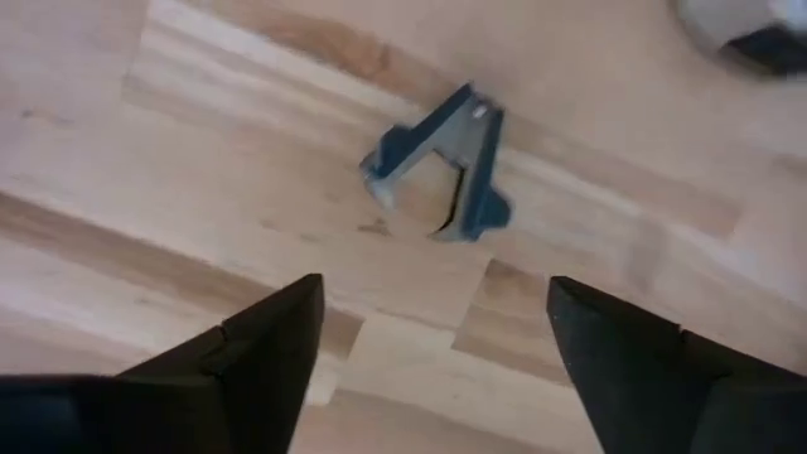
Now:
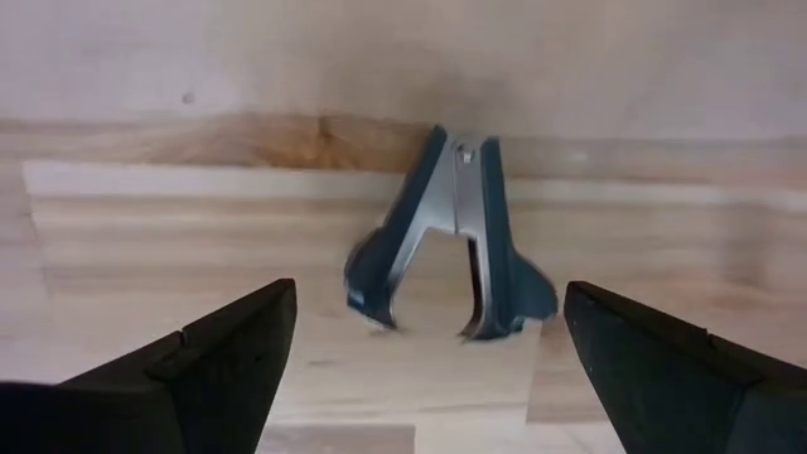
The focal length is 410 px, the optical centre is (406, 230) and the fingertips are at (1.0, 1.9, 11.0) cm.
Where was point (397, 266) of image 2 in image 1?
[401, 169]
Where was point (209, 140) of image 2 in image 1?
[304, 32]
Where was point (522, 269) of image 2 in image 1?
[491, 198]
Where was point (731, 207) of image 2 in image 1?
[640, 222]
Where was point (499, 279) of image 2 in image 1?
[473, 200]
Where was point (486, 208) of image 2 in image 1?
[480, 153]
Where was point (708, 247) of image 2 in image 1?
[618, 246]
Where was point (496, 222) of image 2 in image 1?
[483, 165]
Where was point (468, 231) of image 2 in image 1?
[463, 160]
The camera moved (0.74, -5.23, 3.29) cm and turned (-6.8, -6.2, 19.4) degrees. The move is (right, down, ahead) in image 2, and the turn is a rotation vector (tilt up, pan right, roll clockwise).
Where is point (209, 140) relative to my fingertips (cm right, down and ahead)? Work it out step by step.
Same point in image 1: (304, 32)
Lens distortion: small
Without the rotation = (304, 32) rotated by (6.8, 6.2, -19.4) degrees = (275, 17)
Parallax in y = 17 - 140 = -123 px
Pixels from centre = 17 - 230 = -213 px
Depth = (focal length · move down - pixels from centre · move ahead) / parallax = (410 · (-5.23) - (-213) · 3.29) / (-123) = (-2144.3 - (-700.77)) / (-123) = -1443.53 / (-123) = 11.7 cm
Right of the camera = (x - centre x) · depth / focal length = (209 - 406) · 11.7 / 410 = -5.6 cm
Down from the camera = (y - centre y) · depth / focal length = (140 - 230) · 11.7 / 410 = -2.6 cm
Offset = (right, down, depth) - fingertips = (-5.6, -2.6, 11.7) - (1.0, 1.9, 11.0) = (-6.6, -4.5, 0.7) cm
Between the fingers? no
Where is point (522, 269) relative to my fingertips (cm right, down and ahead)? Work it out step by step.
Same point in image 1: (491, 198)
Lens distortion: small
Without the rotation = (491, 198) rotated by (6.8, 6.2, -19.4) degrees = (515, 112)
Parallax in y = 112 - 269 = -157 px
Pixels from centre = 112 - 230 = -118 px
Depth = (focal length · move down - pixels from centre · move ahead) / parallax = (410 · (-5.23) - (-118) · 3.29) / (-157) = (-2144.3 - (-388.22)) / (-157) = -1756.08 / (-157) = 11.2 cm
Right of the camera = (x - centre x) · depth / focal length = (522 - 406) · 11.2 / 410 = 3.2 cm
Down from the camera = (y - centre y) · depth / focal length = (269 - 230) · 11.2 / 410 = 1.1 cm
Offset = (right, down, depth) - fingertips = (3.2, 1.1, 11.2) - (1.0, 1.9, 11.0) = (2.2, -0.8, 0.2) cm
Between the fingers? maybe
